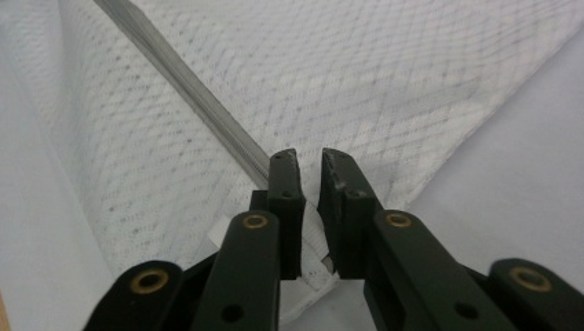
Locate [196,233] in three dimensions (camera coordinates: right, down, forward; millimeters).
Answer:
(-34, 24, 107)

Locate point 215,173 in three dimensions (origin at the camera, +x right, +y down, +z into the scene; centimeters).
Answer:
(-3.0, 0.3, 11.7)

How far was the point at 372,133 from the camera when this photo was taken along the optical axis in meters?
0.106

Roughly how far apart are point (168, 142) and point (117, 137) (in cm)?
2.9

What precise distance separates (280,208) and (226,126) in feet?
0.214

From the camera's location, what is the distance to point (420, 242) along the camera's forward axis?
61mm

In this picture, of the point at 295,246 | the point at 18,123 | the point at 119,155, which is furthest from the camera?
the point at 18,123

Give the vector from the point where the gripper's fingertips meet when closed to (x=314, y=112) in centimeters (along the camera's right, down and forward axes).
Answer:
(0.1, -3.0, 0.7)

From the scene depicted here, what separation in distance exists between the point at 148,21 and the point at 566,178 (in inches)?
8.35

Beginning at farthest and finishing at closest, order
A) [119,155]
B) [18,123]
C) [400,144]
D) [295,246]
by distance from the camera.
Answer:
[18,123]
[119,155]
[400,144]
[295,246]

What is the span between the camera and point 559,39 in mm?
123

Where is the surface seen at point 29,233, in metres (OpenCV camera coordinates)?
(-0.127, 0.033, 0.144)

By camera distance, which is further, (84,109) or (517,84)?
(84,109)

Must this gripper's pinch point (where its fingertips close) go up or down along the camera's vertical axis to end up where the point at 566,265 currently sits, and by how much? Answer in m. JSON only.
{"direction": "down", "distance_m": 0.024}

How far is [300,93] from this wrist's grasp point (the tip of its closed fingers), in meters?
0.042

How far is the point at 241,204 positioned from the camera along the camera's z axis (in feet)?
0.356

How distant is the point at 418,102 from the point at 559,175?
5.7cm

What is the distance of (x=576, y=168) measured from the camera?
10.6cm

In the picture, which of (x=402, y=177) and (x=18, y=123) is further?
(x=18, y=123)

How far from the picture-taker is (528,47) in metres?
0.124

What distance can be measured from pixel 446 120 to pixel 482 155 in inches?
1.02

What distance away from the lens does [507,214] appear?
4.12 inches

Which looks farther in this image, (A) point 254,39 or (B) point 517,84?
(A) point 254,39

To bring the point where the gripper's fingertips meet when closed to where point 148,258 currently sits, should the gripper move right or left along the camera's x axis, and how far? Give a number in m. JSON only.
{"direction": "left", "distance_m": 0.060}

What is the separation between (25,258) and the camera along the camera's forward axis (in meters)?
0.139

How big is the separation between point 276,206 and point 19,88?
21.0cm

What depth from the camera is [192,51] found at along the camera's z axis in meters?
0.160
